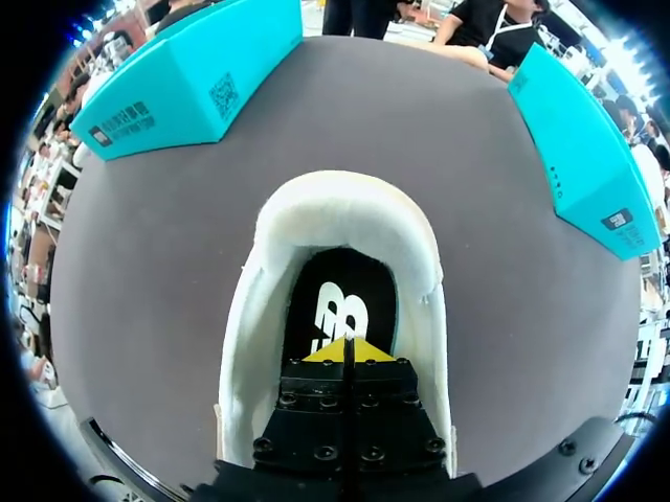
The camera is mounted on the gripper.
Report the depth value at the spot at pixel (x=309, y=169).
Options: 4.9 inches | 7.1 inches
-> 7.1 inches
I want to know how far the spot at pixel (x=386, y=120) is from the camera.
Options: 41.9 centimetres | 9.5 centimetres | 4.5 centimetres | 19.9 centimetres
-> 19.9 centimetres
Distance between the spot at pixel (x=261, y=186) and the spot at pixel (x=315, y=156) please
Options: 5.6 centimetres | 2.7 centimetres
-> 5.6 centimetres
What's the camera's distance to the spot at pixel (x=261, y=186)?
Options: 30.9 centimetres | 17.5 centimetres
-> 17.5 centimetres
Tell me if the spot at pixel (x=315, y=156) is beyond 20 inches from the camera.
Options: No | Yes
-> No
